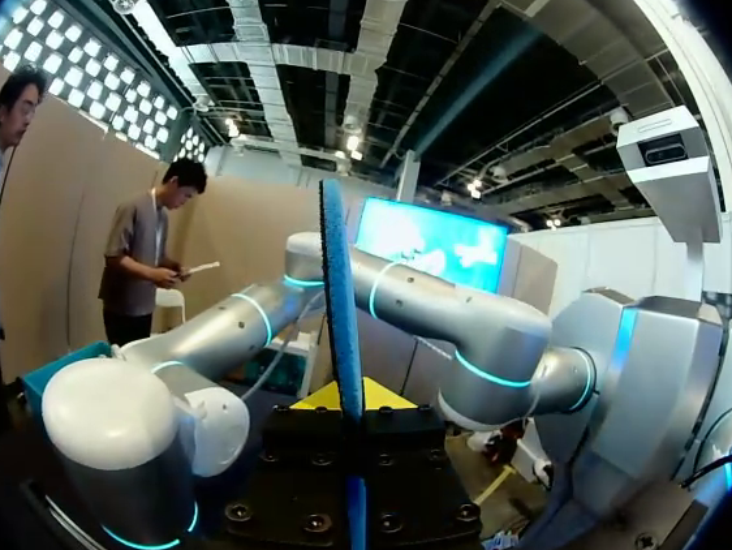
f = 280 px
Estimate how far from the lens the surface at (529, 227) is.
about 8002 millimeters
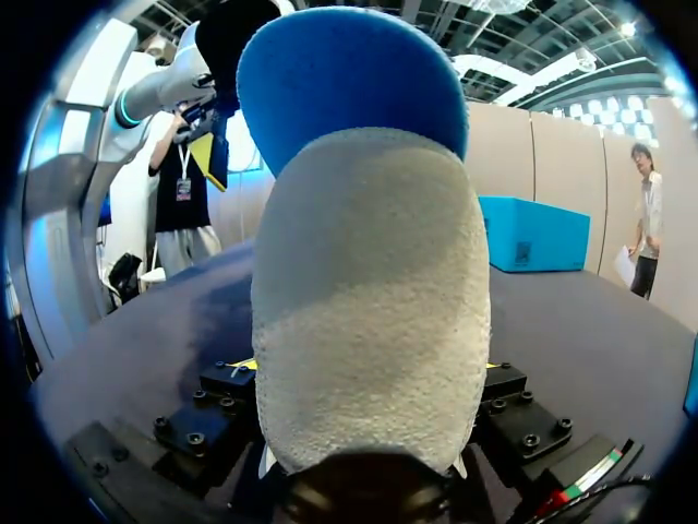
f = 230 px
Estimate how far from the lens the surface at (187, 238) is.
about 1035 millimeters
